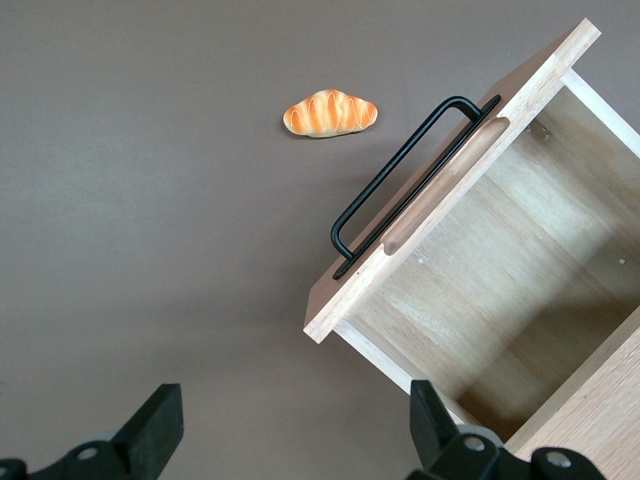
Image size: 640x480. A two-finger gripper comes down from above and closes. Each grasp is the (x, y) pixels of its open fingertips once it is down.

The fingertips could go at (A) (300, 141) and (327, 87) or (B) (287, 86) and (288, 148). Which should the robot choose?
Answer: A

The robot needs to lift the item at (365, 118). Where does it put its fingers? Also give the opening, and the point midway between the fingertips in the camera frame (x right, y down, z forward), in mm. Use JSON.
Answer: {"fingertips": [[330, 86], [330, 144]], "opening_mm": 83, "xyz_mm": [11, -189, 562]}

